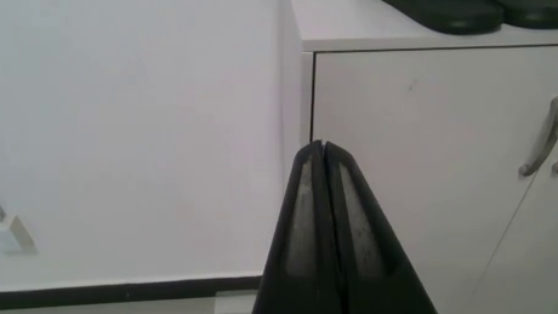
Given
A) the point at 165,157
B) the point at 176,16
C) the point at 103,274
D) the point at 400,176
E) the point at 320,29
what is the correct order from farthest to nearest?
the point at 103,274 → the point at 165,157 → the point at 176,16 → the point at 400,176 → the point at 320,29

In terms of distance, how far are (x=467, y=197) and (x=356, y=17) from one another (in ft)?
0.657

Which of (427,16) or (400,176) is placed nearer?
(427,16)

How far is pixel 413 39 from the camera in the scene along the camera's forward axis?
26.3cm

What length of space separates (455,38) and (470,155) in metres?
0.113

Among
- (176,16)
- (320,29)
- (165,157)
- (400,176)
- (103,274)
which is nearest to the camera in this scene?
(320,29)

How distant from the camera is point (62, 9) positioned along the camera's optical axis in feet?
1.576

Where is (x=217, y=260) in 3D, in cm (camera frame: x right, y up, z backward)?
(-11.9, -20.0, -76.6)

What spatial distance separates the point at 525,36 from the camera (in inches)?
10.72

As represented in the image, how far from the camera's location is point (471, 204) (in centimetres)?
37.4

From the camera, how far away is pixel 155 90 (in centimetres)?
54.5

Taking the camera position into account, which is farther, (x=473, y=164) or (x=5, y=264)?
(x=5, y=264)

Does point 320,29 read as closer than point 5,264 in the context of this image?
Yes

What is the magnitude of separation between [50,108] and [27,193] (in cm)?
17.4

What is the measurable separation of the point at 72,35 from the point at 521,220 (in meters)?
0.555

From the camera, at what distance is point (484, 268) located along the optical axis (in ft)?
1.470

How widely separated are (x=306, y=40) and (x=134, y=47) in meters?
0.333

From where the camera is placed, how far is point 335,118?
0.294 meters

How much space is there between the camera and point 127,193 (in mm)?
649

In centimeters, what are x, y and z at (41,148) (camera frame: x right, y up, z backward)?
(-34.7, 1.2, -58.8)

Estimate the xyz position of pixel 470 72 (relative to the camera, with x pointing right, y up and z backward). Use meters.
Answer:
(0.137, 0.061, -0.283)

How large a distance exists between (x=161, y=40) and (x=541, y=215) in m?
0.479

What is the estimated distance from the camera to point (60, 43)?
19.75 inches
